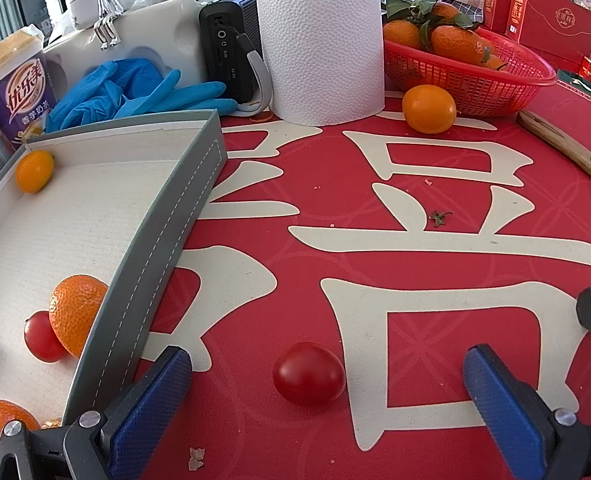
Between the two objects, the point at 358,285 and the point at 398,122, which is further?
the point at 398,122

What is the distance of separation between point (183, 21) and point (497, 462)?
306 millimetres

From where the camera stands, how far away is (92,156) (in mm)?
207

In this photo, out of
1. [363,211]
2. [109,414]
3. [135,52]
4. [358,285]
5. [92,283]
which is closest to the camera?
[109,414]

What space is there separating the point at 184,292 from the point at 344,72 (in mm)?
157

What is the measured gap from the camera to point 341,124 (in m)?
0.21

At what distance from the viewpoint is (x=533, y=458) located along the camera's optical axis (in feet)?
0.15

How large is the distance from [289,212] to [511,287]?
113 mm

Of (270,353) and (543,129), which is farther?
(543,129)

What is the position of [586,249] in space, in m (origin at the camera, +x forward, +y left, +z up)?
(0.127, -0.162, -0.003)

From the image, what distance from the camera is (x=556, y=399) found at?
85 millimetres

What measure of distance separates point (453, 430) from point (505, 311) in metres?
0.06

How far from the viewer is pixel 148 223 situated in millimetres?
117

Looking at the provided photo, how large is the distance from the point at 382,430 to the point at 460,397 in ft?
0.10

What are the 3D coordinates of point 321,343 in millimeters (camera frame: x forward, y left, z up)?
(117, -9, -39)

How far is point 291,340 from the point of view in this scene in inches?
4.68

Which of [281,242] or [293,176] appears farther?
[293,176]

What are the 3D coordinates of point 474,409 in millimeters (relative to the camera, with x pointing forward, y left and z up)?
(92, -64, -61)

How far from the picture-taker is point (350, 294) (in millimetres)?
128

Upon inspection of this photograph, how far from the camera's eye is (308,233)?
151 mm

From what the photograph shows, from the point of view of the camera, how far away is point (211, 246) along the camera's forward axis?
0.15m

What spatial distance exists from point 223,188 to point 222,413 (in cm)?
11.8

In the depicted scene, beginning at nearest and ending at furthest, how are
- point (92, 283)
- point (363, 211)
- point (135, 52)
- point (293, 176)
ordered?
point (92, 283)
point (363, 211)
point (293, 176)
point (135, 52)
